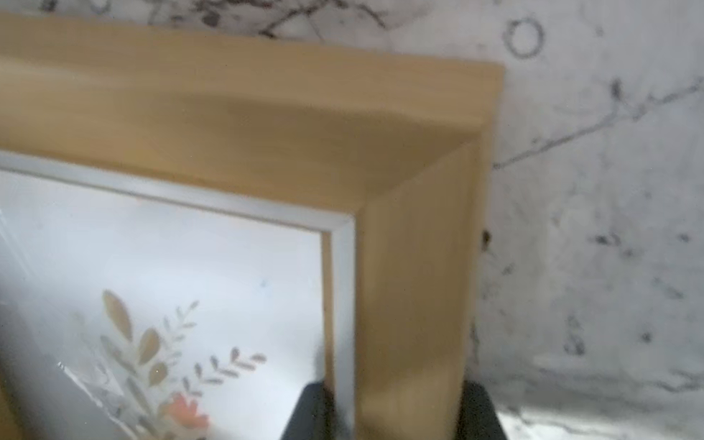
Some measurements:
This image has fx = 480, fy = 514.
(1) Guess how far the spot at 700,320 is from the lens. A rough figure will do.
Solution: That's 0.08m.
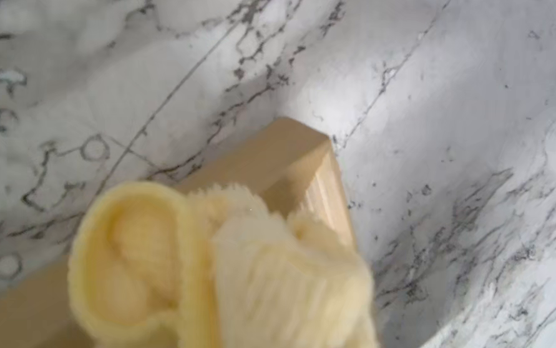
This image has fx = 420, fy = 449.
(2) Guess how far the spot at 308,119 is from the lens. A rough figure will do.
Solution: That's 0.12m.
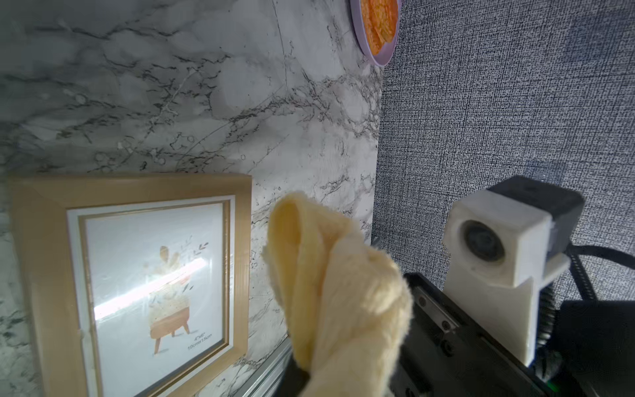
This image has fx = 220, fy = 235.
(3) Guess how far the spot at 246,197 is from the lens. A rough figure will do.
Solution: That's 0.22m.
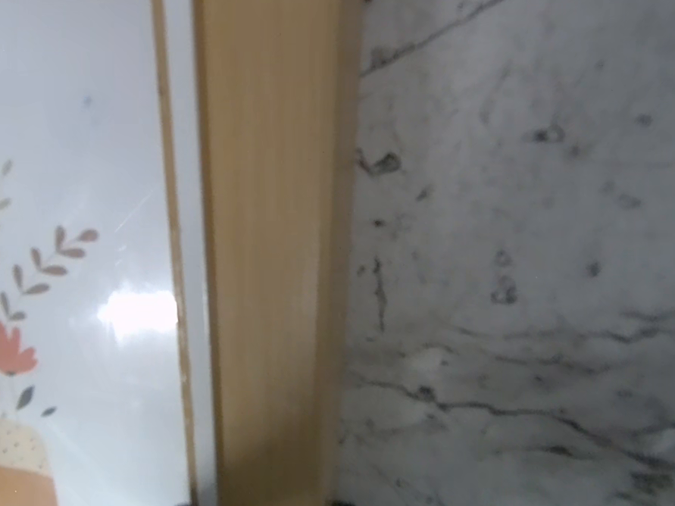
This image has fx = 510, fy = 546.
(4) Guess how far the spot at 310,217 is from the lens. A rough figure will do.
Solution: That's 0.06m.
